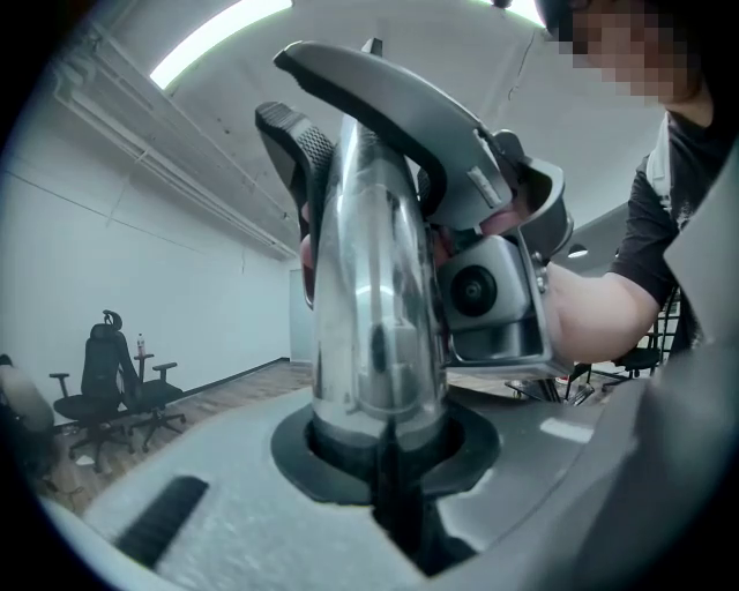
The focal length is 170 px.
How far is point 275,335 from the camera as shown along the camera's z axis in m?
3.642

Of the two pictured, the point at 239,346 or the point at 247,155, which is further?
the point at 239,346

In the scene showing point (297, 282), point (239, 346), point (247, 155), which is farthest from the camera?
point (297, 282)

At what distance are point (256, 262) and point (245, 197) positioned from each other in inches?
51.12

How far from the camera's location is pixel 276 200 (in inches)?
123.80

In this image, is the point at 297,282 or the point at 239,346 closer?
the point at 239,346

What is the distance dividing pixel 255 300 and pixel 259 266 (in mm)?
732

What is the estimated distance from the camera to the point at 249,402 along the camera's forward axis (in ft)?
5.780

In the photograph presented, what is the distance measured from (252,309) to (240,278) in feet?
2.147

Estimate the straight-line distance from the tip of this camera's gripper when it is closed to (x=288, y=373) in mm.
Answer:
3694

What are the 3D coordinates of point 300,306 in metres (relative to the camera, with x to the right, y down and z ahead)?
(-1.760, 0.370, 4.015)

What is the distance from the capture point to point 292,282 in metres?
4.105

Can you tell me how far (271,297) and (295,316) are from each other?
2.417 feet

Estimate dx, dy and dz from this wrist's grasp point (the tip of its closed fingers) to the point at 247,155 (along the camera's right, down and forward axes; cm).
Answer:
(-199.2, -219.8, 185.1)

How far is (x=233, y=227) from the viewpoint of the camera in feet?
8.447

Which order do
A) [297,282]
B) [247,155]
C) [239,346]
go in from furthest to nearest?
1. [297,282]
2. [239,346]
3. [247,155]

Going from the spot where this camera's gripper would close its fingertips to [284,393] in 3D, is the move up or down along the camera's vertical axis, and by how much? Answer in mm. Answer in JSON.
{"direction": "down", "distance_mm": 1429}

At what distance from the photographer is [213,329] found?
2127 millimetres

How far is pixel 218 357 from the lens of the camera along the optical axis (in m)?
2.158

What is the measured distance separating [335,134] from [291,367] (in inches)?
171.50

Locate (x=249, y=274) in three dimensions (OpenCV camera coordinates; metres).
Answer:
(-2.427, -0.335, 2.998)

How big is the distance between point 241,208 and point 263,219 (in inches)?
23.04

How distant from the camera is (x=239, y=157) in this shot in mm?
1944

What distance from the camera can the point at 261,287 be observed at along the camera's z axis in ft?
10.863

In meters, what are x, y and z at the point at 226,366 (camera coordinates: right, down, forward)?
(-2.476, 1.274, 2.292)

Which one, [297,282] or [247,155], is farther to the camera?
[297,282]
